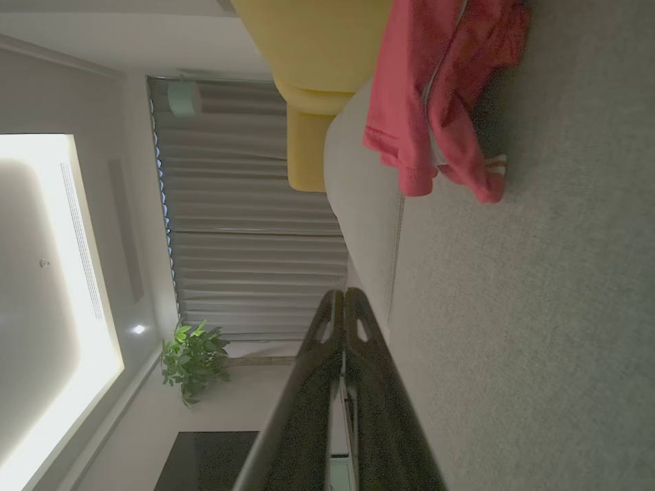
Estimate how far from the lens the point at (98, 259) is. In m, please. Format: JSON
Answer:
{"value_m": 3.13}
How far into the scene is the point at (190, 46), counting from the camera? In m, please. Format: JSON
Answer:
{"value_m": 2.15}
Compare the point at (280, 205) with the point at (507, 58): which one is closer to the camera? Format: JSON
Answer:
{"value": "point at (507, 58)"}
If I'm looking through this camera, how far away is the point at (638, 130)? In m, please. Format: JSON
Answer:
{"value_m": 0.12}
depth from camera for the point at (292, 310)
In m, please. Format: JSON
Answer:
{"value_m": 4.24}
